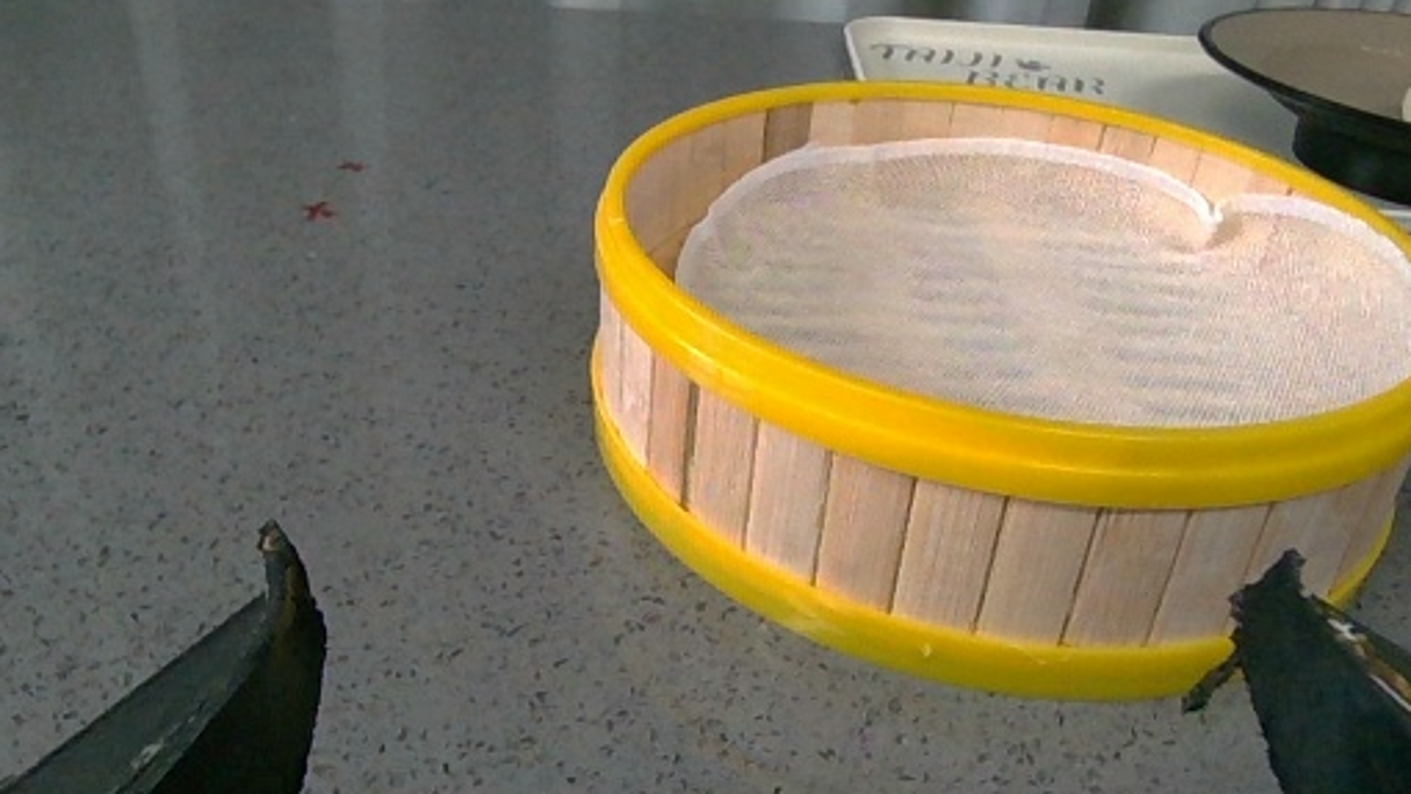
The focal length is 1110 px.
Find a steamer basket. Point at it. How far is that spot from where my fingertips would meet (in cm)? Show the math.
Where the fingertips would meet: pixel (771, 617), depth ~ 10.2 cm
Steamer basket: pixel (1022, 385), depth ~ 29.0 cm
Forward = object depth - fingertip depth = 29.0 - 10.2 = 18.8 cm
Right of the fingertips ~ 8.3 cm
Down from the fingertips ~ -2.1 cm
Distance = sqrt(forward**2 + right**2 + down**2) = sqrt(18.8**2 + 8.3**2 + (-2.1)**2) = 20.7 cm
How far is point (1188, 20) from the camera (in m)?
0.72
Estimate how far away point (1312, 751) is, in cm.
8.9
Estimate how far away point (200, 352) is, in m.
0.34
